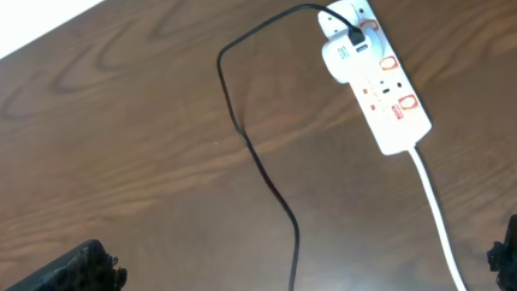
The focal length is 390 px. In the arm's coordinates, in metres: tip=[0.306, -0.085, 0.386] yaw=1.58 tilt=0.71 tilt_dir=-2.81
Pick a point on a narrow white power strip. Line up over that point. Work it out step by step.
Narrow white power strip: pixel (363, 63)
Spot straight below the gripper: (379, 221)
Gap right in the picture ≈ -0.007 m
Gap up in the picture ≈ 0.180 m
Picture right, in the arm's axes = (cos(yaw), sin(yaw)) = (cos(1.58), sin(1.58)) = (-0.009, 1.000)
Picture up, in the arm's axes = (-sin(yaw), cos(yaw)) = (-1.000, -0.009)
Move = gap right · picture right + gap up · picture up = -0.007 · (-0.009, 1.000) + 0.180 · (-1.000, -0.009) = (-0.180, -0.009) m
Goal = tip + move = (0.306, -0.085) + (-0.180, -0.009) = (0.126, -0.094) m
Distance to move = √((-0.180)² + (-0.009)²) = 0.180 m
Lined up to begin with (within 0.02 m)? 0.180 ≥ 0.02, so no
